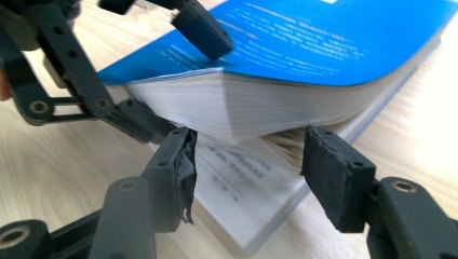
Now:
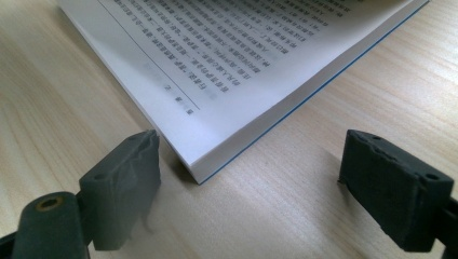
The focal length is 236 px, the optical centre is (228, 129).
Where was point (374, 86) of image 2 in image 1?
[374, 154]
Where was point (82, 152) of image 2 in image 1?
hidden
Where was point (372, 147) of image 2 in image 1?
on the gripper
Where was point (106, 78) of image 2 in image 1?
hidden
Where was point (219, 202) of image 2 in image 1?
out of view
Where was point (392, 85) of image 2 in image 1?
[390, 152]
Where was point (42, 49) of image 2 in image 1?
[100, 138]
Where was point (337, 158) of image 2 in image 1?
hidden
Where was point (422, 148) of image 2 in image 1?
hidden
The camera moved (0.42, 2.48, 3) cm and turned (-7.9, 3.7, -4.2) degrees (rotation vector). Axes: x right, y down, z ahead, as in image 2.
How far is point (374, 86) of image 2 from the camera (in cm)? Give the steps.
Match in image 1: (374, 154)
Lens distortion: small
With the camera's turn undone = (374, 154) rotated by (7.9, -3.7, 4.2) degrees = (352, 131)
Parallax in y = 131 − 86 = 45 px
Pixels from centre = 131 − 129 = 2 px
Depth = (focal length × move down − pixels from centre × move ahead) ÷ parallax = (236 × 2.48 − 2 × 3) ÷ 45 = (585.28 − 6) ÷ 45 = 579.28 ÷ 45 = 12.9 cm
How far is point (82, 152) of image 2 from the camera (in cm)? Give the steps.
Match in image 1: hidden, so can't triangulate
Depth by eye ≈ 10.9 cm
